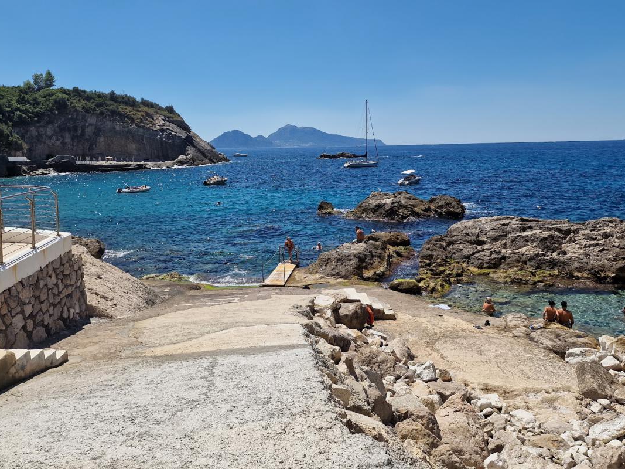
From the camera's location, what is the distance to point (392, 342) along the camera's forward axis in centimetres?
1125

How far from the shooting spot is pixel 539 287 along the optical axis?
20283 mm

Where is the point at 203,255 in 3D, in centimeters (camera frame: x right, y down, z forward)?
(-657, 129, 2855)

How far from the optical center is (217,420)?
14.0 feet

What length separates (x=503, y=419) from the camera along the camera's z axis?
759cm

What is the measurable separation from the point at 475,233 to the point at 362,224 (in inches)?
513

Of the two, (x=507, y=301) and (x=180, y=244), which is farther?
(x=180, y=244)

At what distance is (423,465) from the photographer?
401cm

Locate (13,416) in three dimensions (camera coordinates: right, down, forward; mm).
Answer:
(-2860, 1740, 4579)

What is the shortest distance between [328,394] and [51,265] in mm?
6807

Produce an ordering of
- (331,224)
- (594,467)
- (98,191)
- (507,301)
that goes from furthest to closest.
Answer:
(98,191), (331,224), (507,301), (594,467)

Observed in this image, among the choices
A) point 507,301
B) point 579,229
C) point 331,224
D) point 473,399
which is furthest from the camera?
point 331,224

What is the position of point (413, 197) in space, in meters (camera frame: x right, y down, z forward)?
(9.22, -3.32, 42.21)

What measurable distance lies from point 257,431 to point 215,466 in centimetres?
52

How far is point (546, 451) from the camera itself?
6.57 metres

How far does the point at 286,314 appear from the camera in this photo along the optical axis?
9460 mm

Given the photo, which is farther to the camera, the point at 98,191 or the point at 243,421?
the point at 98,191

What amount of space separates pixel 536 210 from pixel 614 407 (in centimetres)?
3761

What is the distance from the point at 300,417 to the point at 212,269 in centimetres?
2187

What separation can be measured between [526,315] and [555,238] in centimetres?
778

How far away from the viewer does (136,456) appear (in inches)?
150

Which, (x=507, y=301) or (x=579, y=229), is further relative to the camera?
(x=579, y=229)

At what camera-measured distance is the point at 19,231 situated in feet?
32.2
